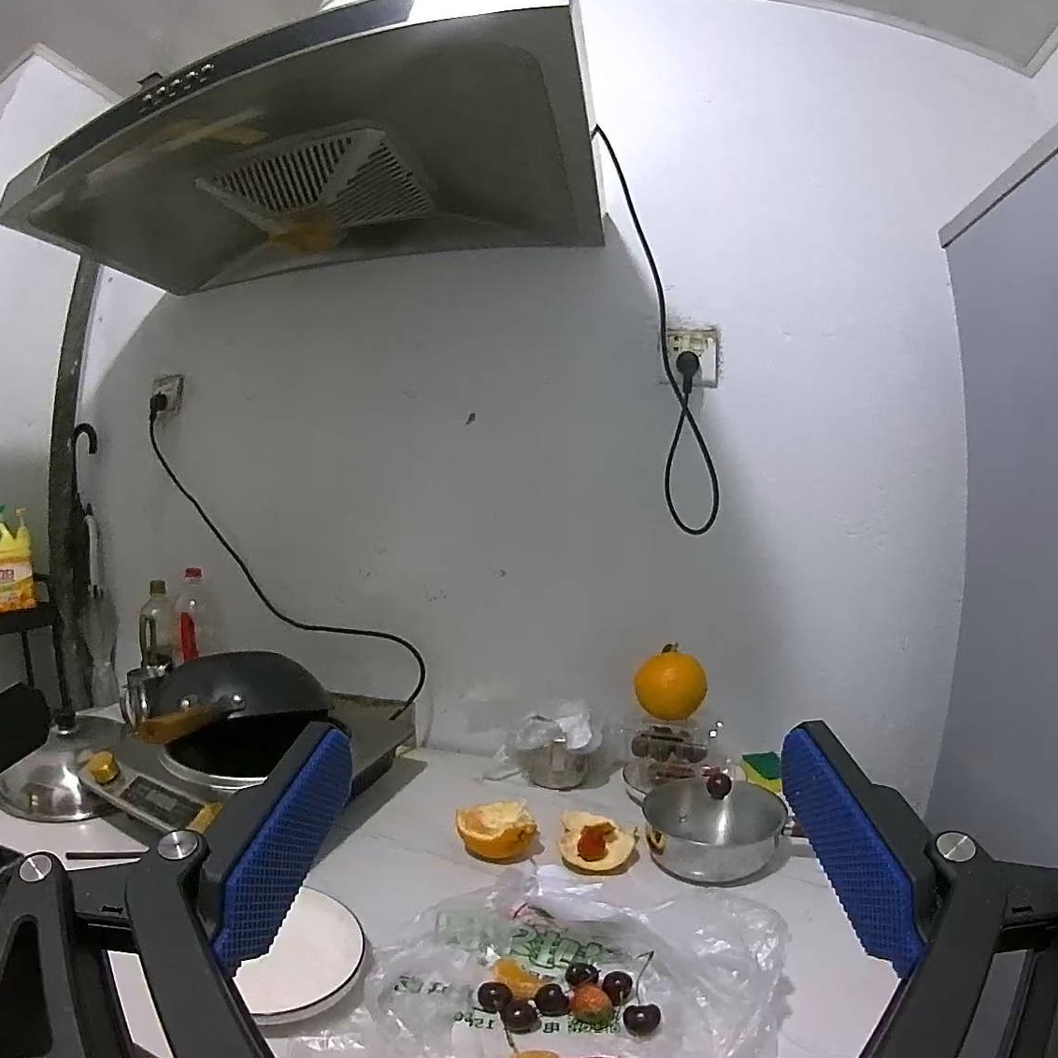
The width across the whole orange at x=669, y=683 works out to 9 centimeters.
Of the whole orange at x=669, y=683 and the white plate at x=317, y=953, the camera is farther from the whole orange.
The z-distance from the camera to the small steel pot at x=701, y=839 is 55 centimeters.
